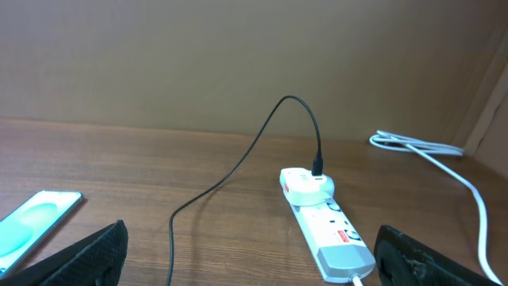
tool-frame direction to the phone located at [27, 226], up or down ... Down
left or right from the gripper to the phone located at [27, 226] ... Left
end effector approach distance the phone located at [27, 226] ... 17.4 centimetres
